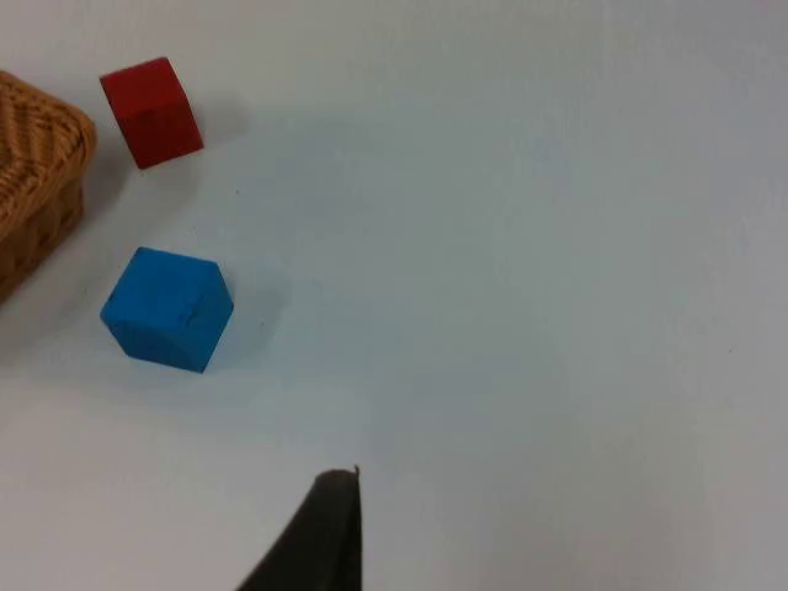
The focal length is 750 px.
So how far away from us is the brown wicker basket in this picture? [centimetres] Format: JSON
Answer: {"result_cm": 49.6}
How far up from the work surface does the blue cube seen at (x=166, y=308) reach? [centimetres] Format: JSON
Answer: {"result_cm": 4.8}
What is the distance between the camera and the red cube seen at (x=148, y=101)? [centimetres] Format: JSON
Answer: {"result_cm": 50.2}
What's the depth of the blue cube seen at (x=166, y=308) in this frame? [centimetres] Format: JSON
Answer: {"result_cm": 41.2}
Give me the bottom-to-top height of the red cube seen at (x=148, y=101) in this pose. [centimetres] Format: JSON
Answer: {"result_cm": 4.9}
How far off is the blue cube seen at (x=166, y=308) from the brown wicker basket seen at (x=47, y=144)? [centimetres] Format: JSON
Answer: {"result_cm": 17.1}
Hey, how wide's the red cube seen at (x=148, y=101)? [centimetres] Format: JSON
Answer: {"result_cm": 4.7}
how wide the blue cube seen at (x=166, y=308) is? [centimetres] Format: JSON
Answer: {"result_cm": 6.5}
